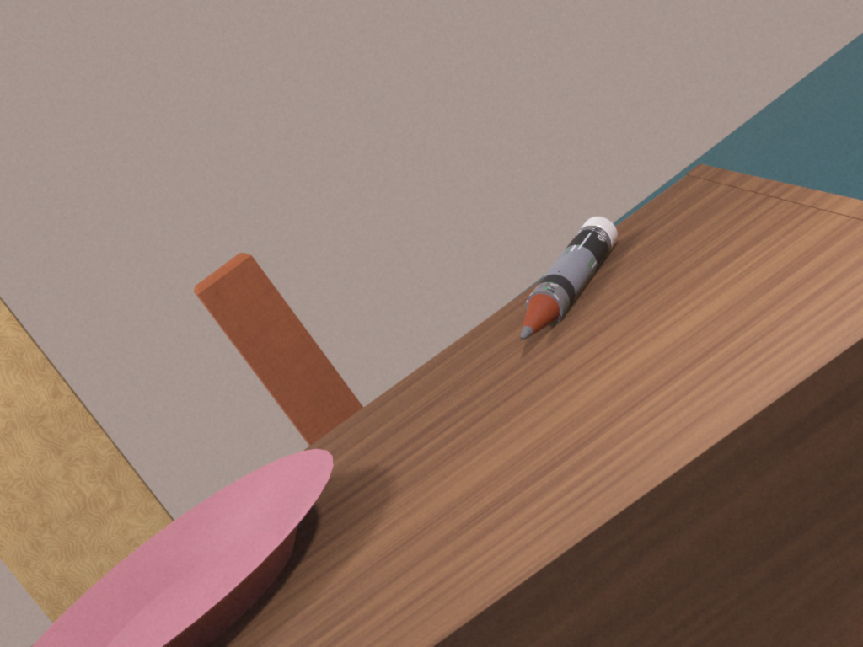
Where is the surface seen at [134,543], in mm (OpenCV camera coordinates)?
(-426, 316, 2384)

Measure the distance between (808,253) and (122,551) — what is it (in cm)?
199.3

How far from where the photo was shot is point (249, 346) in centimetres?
153.8

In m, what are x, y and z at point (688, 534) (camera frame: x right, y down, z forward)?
(0.064, 0.053, 0.418)

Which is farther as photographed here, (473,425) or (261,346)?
(261,346)

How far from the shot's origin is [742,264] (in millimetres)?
530

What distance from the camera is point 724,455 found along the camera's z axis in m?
0.415

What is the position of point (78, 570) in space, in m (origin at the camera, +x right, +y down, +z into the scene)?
(-0.502, 0.352, 2.369)

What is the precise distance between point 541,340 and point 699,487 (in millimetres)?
191

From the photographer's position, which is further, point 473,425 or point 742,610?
point 473,425

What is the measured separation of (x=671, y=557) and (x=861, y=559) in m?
0.050

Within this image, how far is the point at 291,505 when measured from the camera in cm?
57.9

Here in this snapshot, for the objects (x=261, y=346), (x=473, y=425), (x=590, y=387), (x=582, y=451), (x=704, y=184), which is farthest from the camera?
(x=261, y=346)

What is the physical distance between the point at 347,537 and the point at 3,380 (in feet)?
6.150

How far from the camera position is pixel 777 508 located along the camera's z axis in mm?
419

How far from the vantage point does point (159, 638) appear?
55.9 cm

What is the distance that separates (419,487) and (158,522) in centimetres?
190.5

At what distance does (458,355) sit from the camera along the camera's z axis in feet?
2.165

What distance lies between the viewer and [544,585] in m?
0.415

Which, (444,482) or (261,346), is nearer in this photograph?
(444,482)

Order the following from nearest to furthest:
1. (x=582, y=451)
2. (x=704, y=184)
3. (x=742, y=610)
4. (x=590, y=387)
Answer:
1. (x=742, y=610)
2. (x=582, y=451)
3. (x=590, y=387)
4. (x=704, y=184)

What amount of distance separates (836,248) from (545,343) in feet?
0.449

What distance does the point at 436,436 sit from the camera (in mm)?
578
